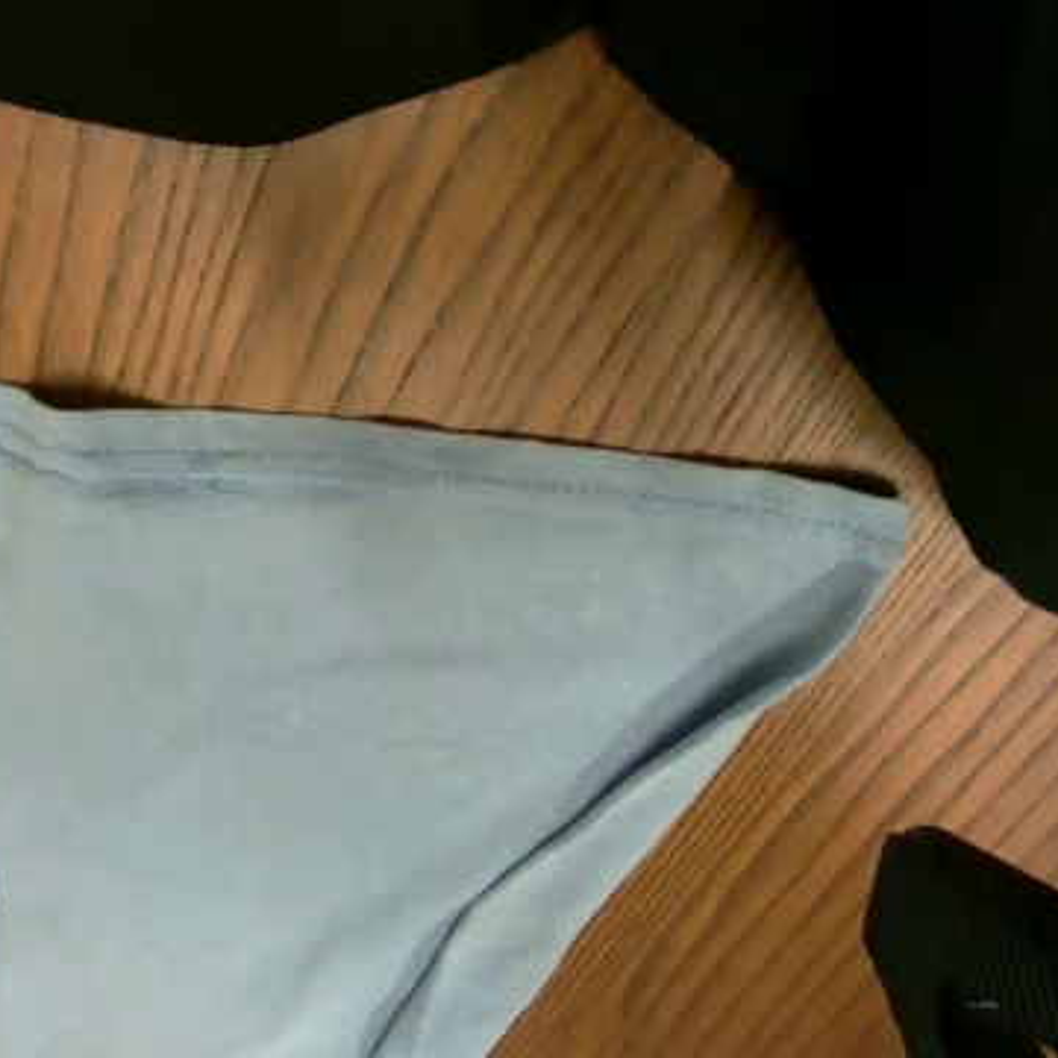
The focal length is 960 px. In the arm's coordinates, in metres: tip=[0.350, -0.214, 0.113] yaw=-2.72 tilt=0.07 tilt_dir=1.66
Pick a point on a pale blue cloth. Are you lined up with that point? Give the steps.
Pale blue cloth: at (321, 677)
Where the gripper would land: (443, 422)
Gap right in the picture ≈ -0.029 m
Gap up in the picture ≈ -0.066 m
Picture right, in the arm's axes = (cos(yaw), sin(yaw)) = (cos(-2.72), sin(-2.72)) = (-0.912, -0.409)
Picture up, in the arm's axes = (-sin(yaw), cos(yaw)) = (0.409, -0.912)
Move = gap right × picture right + gap up × picture up = -0.029 × (-0.912, -0.409) + (-0.066) × (0.409, -0.912) = (-0.001, 0.072) m
New position = tip + move = (0.350, -0.214) + (-0.001, 0.072) = (0.349, -0.142) m
Distance to move = √((-0.001)² + 0.072²) = 0.072 m
Lined up (within 0.02 m)? 0.072 ≥ 0.02, so no
